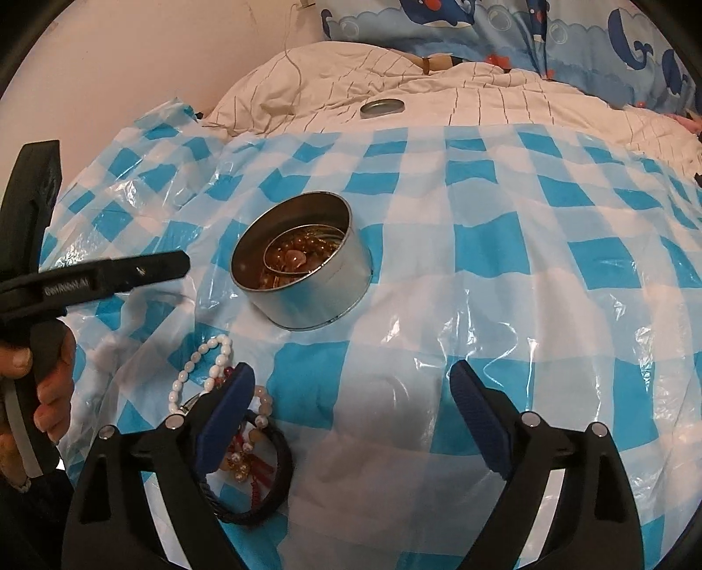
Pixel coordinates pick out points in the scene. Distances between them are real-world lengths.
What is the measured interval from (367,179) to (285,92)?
566 millimetres

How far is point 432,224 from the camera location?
0.210 metres

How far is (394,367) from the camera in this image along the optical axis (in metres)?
0.146

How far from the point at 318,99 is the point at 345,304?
0.725 metres

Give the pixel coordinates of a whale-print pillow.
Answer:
(438, 22)

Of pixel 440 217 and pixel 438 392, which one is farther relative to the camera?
pixel 440 217

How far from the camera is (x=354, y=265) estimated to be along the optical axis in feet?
0.580

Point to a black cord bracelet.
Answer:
[281, 473]

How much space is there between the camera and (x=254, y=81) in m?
0.561

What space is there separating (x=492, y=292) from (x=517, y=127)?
0.333 metres

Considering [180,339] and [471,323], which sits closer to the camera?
[471,323]

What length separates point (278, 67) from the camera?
0.590m

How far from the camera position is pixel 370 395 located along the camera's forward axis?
5.51 inches

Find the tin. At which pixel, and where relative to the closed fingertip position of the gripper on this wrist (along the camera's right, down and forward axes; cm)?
(306, 302), offset (-3.0, -3.1, 4.1)

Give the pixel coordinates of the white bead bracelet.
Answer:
(189, 376)

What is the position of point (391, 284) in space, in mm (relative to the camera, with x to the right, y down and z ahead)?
(27, -7, 188)

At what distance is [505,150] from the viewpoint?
0.264 metres

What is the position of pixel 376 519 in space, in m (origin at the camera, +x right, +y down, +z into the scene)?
(0.011, 0.104, 0.092)

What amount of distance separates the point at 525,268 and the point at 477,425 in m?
0.119

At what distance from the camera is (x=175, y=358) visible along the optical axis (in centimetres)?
19.7
